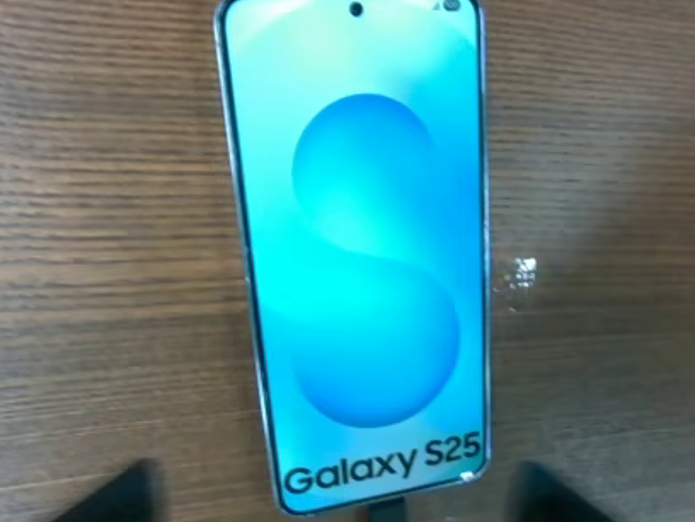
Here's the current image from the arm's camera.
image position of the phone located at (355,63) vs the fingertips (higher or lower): higher
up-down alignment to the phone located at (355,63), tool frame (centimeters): up by 6
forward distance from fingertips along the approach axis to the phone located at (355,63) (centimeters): 8
